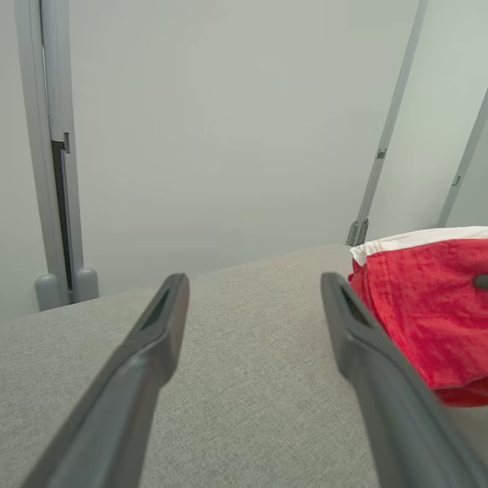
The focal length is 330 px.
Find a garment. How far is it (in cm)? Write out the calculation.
Location: (473, 332)
Opposite edges: (465, 227), (478, 406)
Span in the image = sqrt((478 - 465)^2 + (406 - 227)^2) = 179 px
Physical span ≈ 15.3 cm
Depth = focal length * physical span / span in the image = 330 * 15.3 / 179 = 28.2 cm
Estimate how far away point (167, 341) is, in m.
0.076
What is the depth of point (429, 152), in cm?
120.8
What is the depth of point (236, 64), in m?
0.711
